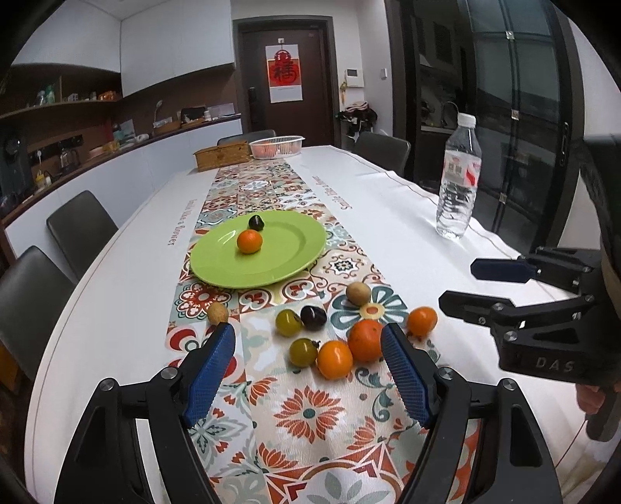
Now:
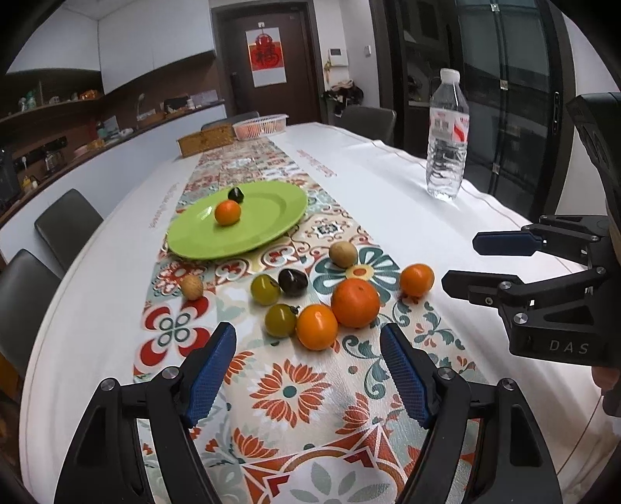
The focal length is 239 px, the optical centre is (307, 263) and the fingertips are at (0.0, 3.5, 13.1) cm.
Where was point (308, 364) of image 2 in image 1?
[325, 391]
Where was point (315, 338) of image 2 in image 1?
[333, 370]
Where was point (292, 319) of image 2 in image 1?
[313, 352]
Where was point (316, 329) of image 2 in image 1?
[334, 362]
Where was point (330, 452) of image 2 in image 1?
[341, 464]
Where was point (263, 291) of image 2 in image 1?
[287, 325]
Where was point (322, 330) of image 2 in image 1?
[339, 362]
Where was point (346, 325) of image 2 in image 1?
[359, 358]
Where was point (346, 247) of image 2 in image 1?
[362, 288]
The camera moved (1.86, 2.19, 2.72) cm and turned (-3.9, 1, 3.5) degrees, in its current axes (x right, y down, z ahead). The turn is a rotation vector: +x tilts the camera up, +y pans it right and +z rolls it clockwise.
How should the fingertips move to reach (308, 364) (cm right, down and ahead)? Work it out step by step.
In image 1: (325, 391)
Lens distortion: too large to triangulate
Depth by eye ~ 17.1 cm
Right of the camera ~ 0.1 cm
Down from the camera ~ 7.7 cm
Offset = (right, down, depth) - fingertips = (0.1, 7.7, 17.1) - (0.0, 3.5, 13.1) = (0.1, 4.2, 4.0) cm
If I closed now, would that point be between the fingertips? no
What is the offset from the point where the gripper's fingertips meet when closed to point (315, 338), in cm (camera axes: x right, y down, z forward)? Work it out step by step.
In image 1: (333, 370)
Lens distortion: too large to triangulate
Depth by eye ~ 16.7 cm
Right of the camera ~ 0.5 cm
Down from the camera ~ 5.4 cm
Offset = (right, down, depth) - fingertips = (0.5, 5.4, 16.7) - (0.0, 3.5, 13.1) = (0.5, 1.9, 3.6) cm
If I closed now, would that point be between the fingertips? no
